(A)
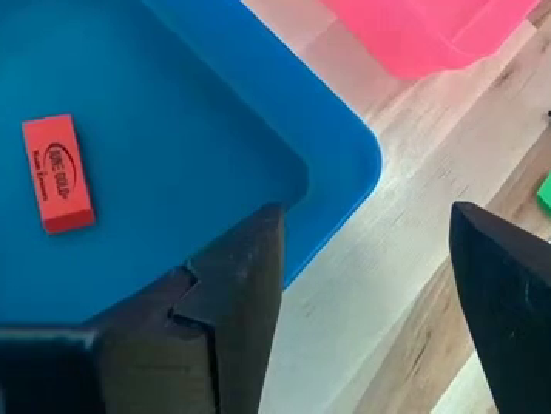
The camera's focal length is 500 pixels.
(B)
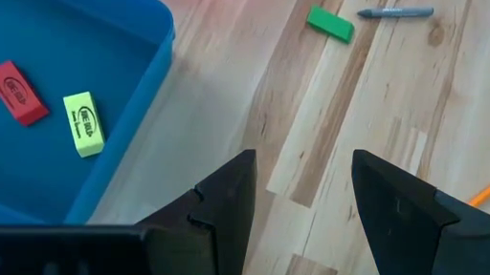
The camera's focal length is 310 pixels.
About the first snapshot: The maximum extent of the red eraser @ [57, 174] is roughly 2.0 in.
